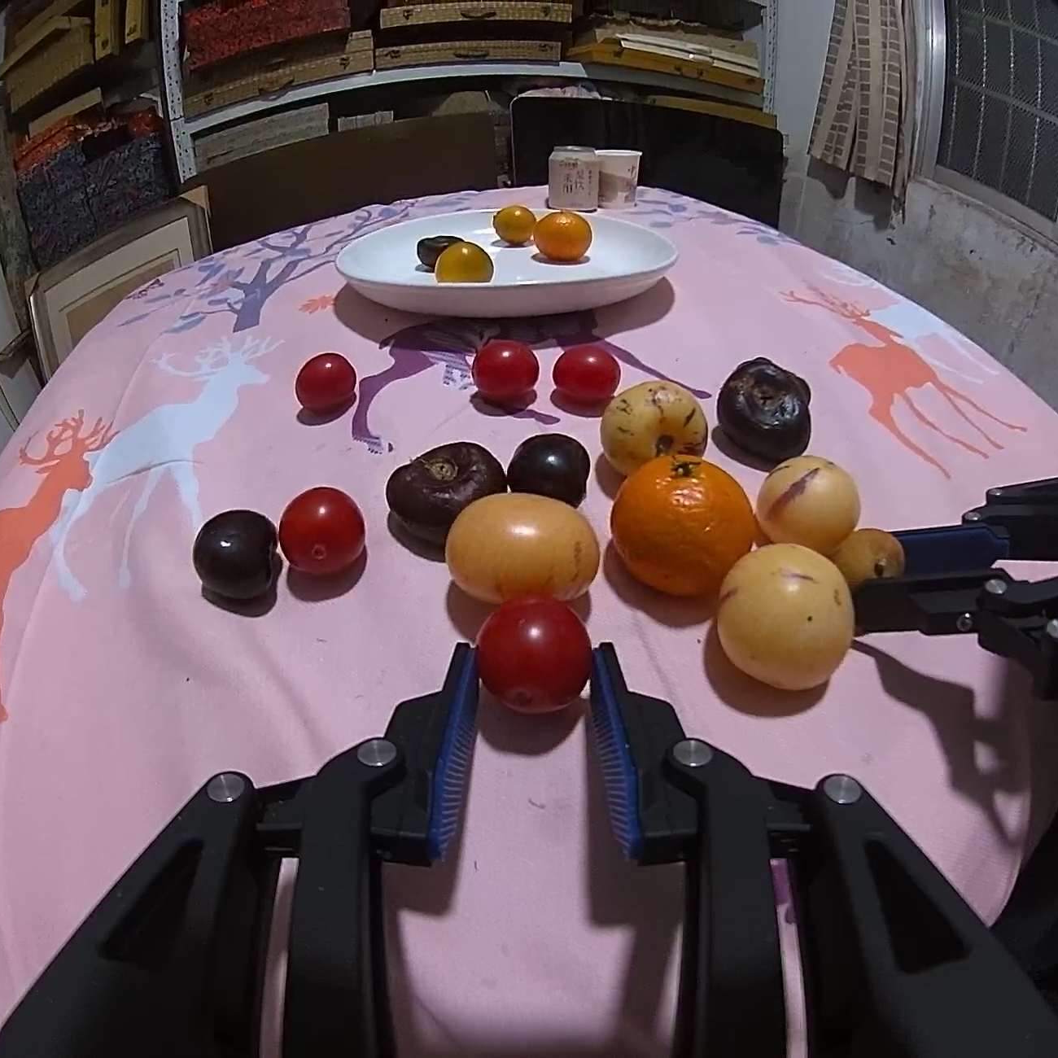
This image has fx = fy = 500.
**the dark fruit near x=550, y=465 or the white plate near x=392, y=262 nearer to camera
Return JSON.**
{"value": "dark fruit"}

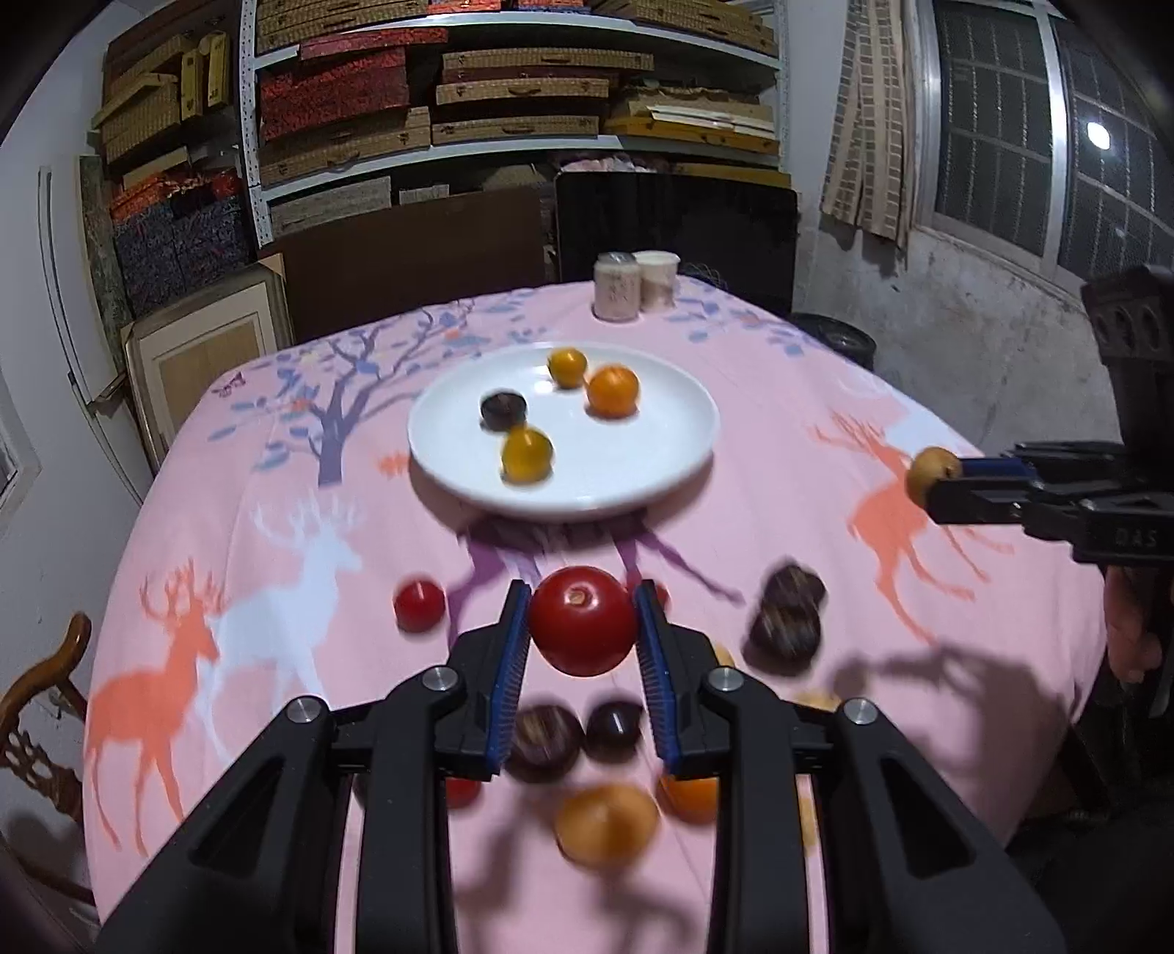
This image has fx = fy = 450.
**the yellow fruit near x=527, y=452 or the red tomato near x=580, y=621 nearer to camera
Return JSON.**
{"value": "red tomato"}

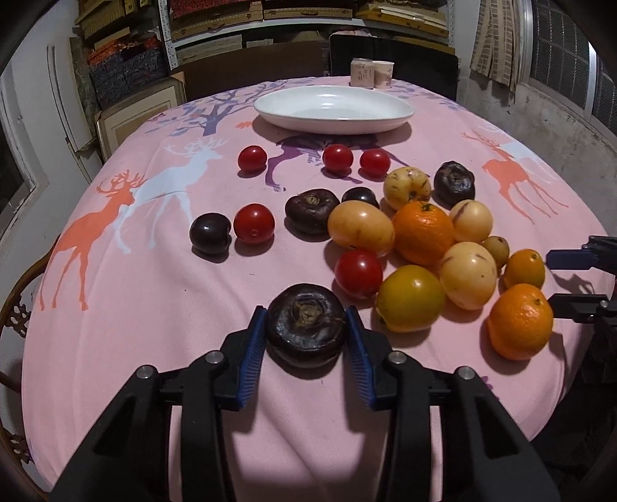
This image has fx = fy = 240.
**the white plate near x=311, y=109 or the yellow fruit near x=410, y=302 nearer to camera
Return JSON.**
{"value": "yellow fruit"}

